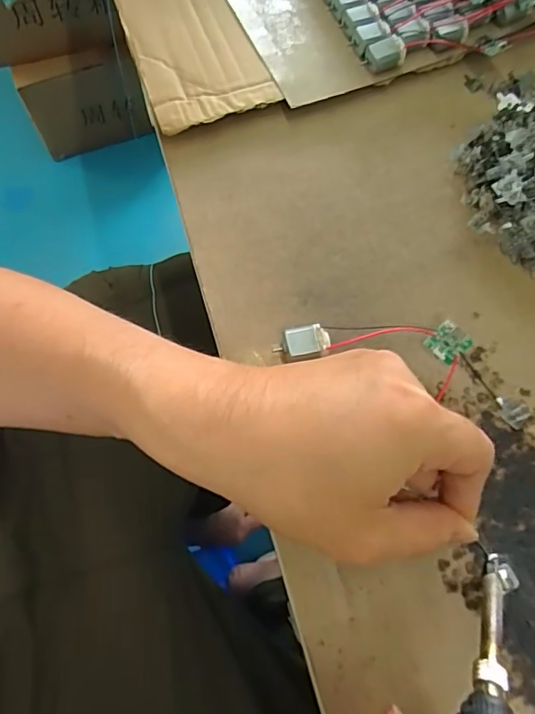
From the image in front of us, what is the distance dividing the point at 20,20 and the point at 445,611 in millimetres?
1134

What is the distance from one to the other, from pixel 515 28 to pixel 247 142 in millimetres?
208

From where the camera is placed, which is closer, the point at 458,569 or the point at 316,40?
the point at 458,569

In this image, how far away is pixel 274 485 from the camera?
0.687 ft

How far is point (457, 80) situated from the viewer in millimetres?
340

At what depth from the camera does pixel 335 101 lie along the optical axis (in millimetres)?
328

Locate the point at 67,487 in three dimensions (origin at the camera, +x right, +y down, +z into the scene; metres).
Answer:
(-0.140, 0.086, 0.355)

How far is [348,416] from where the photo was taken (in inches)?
8.00

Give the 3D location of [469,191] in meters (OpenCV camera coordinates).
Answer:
(0.127, -0.107, 0.315)

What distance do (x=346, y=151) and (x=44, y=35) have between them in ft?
2.996

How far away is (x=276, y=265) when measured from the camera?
0.300m

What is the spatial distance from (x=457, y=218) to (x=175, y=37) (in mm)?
241

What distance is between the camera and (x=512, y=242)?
30.8cm

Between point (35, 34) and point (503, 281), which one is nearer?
point (503, 281)

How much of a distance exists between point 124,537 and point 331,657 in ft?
0.565

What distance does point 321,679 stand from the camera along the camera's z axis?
251 mm

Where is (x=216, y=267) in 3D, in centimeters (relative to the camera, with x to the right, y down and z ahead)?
(-3.2, -5.6, 29.6)

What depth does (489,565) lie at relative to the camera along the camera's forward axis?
0.267 meters

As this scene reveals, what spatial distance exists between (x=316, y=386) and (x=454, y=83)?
10.46 inches

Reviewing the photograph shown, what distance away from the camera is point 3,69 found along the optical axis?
97.2cm

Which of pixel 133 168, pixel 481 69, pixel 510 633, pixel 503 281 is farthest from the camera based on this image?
pixel 133 168

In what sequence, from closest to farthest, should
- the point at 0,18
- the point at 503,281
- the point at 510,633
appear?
the point at 510,633 < the point at 503,281 < the point at 0,18

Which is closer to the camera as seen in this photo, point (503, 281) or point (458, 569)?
point (458, 569)
